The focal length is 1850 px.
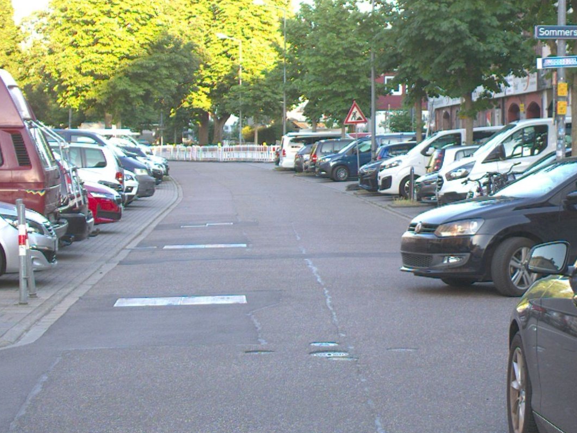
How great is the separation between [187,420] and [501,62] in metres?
36.6

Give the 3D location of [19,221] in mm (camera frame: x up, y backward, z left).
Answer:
(-59, -19929, 2889)

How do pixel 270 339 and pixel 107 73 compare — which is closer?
pixel 270 339

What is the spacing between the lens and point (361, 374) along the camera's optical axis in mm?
12203

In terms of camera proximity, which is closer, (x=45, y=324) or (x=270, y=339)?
(x=270, y=339)

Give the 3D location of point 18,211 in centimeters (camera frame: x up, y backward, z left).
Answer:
(6, -2000, 291)

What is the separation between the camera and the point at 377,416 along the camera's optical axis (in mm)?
10499

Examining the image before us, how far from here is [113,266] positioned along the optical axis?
23.9 m

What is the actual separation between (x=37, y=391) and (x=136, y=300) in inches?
268

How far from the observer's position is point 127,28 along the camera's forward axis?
251ft

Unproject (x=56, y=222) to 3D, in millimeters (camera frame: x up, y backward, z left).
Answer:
(-64, -20320, 2533)

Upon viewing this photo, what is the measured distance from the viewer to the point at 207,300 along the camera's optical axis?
1827 cm

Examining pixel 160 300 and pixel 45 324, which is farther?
pixel 160 300

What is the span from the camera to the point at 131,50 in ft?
254

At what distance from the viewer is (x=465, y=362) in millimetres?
12657

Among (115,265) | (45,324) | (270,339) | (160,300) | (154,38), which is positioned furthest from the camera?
(154,38)

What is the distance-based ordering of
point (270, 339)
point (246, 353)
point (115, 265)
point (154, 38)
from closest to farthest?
point (246, 353), point (270, 339), point (115, 265), point (154, 38)

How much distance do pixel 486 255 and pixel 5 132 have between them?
7006 mm

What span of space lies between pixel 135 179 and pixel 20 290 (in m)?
18.6

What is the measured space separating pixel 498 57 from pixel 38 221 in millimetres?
27616

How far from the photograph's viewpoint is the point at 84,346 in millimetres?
14188

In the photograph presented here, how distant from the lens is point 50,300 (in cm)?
1841

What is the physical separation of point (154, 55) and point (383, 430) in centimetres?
6798
